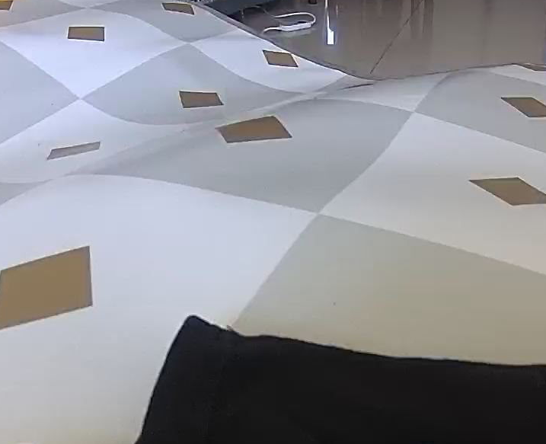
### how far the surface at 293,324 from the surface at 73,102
Around 43.3 cm.

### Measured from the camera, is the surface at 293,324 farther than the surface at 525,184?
No.

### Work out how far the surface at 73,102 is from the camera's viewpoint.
Around 54.8 cm.

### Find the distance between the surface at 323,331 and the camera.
Around 20.2 cm.

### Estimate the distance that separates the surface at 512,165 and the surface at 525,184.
Around 3.4 cm.

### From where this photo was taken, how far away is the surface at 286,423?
Around 14.8 cm.

